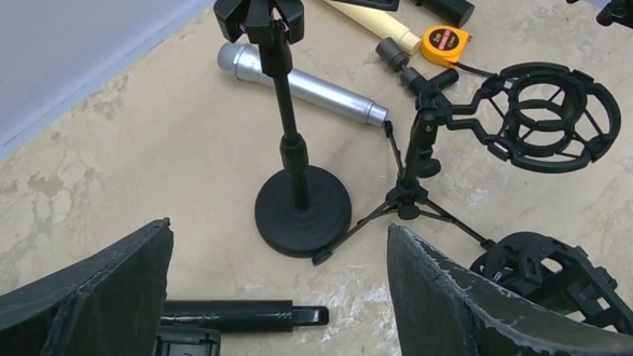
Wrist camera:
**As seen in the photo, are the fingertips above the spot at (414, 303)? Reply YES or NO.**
YES.

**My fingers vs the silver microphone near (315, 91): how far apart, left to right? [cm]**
Right 2.3cm.

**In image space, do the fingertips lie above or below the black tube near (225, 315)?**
Above.

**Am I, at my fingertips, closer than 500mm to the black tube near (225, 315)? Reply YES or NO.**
YES.

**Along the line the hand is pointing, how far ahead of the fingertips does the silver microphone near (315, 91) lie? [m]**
0.370m.

